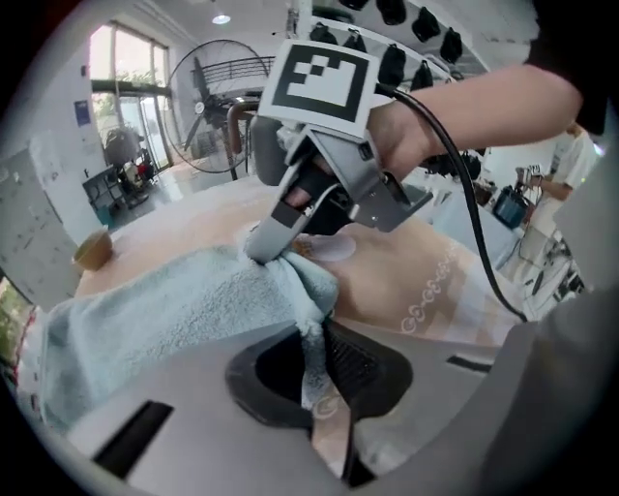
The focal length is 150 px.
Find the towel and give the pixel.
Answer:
(164, 310)

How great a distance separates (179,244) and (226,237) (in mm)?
84

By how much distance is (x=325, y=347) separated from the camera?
9.1 centimetres

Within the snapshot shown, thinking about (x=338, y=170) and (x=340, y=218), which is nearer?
(x=338, y=170)

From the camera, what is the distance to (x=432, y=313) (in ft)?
0.399

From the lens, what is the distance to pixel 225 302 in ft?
0.367

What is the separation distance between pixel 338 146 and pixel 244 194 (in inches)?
11.67

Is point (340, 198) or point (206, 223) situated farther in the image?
point (206, 223)

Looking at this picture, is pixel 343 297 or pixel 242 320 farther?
pixel 343 297

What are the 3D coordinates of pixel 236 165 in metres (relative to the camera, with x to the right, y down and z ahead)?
(-0.463, -0.502, 0.790)

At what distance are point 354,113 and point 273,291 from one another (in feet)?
0.459

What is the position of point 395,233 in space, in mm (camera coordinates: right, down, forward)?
(139, -19, 221)

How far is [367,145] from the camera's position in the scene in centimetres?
7.6

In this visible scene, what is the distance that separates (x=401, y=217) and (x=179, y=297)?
22.0 cm

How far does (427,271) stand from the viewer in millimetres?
163

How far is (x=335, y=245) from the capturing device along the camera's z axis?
19.6cm

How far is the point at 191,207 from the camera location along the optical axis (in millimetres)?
270

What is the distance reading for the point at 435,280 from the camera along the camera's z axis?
15.2 cm
